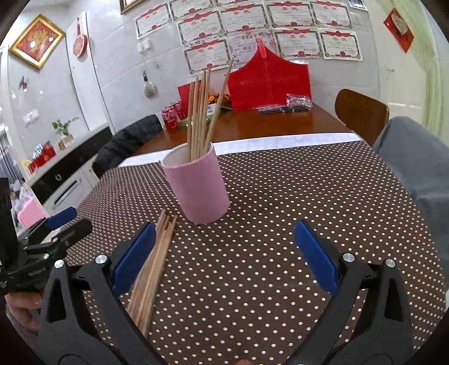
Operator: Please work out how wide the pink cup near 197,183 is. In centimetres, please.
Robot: About 7.6 cm across.
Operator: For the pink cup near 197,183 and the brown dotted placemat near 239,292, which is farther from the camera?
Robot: The pink cup is further away.
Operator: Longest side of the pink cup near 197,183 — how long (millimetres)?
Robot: 135 mm or so.
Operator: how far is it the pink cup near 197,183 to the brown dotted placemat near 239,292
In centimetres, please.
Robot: 14.9 cm
